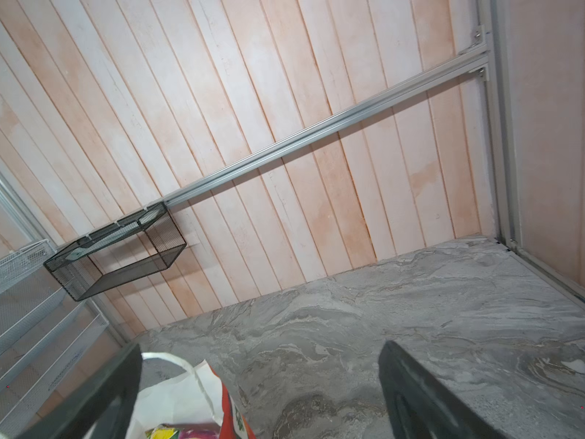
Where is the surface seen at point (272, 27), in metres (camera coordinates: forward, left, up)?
(0.504, 0.043, 0.375)

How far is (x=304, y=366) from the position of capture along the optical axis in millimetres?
514

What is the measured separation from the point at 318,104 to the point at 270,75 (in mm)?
122

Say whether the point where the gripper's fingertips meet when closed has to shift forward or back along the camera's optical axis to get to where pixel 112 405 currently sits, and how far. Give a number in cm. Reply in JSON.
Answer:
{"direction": "back", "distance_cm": 2.4}

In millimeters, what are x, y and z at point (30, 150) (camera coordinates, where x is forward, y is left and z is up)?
(592, 736, 182)

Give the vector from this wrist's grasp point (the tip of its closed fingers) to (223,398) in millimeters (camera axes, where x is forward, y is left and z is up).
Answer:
(124, 49, -103)

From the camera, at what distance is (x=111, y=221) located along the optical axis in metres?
0.636

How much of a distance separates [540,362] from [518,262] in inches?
8.17

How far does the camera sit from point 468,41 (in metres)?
0.508

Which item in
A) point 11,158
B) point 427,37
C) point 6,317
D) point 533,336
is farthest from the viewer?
point 11,158

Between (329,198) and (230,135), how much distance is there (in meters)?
0.291

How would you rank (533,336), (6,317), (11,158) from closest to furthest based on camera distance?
(533,336), (6,317), (11,158)

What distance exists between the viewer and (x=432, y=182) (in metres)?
0.624

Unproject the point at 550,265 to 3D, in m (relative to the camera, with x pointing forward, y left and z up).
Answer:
(0.579, -0.517, -0.087)

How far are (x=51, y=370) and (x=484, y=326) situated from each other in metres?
0.952

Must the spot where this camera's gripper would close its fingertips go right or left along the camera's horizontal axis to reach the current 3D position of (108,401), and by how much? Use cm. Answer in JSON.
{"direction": "left", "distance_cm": 4.1}

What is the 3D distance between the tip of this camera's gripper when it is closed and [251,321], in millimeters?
633

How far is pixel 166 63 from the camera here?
1.733 feet

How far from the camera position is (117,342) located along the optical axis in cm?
81.7

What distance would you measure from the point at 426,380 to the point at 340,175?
22.40 inches

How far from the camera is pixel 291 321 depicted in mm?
629

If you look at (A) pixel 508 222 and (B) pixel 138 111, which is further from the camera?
(A) pixel 508 222

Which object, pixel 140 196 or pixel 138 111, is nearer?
pixel 138 111

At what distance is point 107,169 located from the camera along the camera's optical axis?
24.41 inches

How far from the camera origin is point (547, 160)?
0.500 meters

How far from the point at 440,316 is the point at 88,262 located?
2.991 ft

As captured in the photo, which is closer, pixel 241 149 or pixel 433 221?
pixel 241 149
